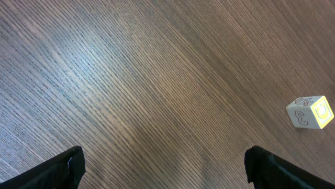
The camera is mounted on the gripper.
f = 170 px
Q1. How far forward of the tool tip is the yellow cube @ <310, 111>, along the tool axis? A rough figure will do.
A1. Approximately 10 cm

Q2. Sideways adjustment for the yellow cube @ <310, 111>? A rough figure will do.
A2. Right: 17 cm

